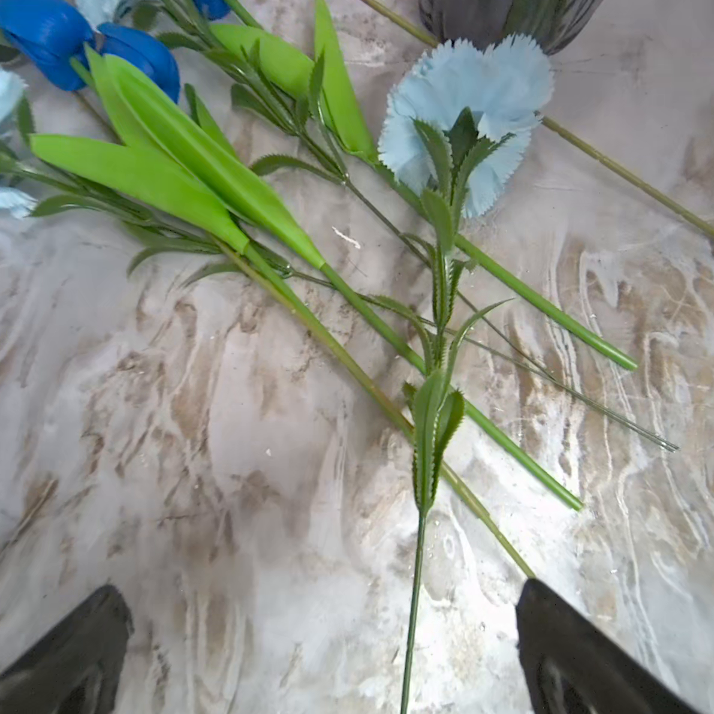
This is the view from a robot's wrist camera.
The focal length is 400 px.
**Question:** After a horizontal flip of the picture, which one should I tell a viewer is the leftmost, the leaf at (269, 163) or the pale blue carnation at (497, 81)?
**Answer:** the pale blue carnation

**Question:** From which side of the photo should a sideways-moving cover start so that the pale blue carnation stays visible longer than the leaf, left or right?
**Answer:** left

